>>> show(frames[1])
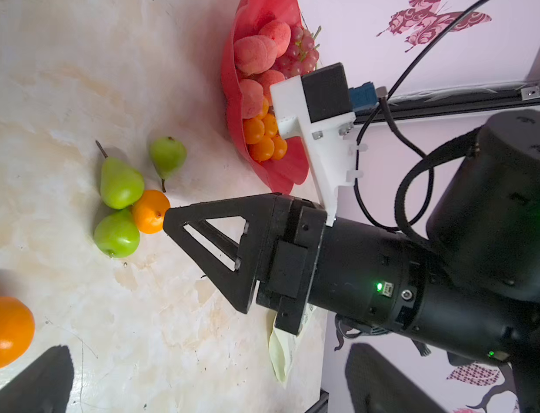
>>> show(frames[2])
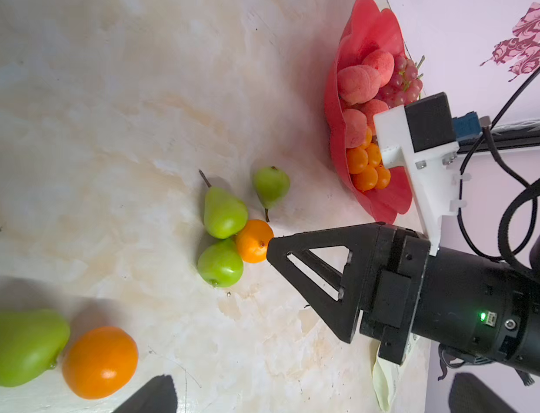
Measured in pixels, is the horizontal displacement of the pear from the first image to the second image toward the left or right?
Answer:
right
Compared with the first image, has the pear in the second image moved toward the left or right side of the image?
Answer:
right
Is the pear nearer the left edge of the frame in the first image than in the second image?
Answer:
yes
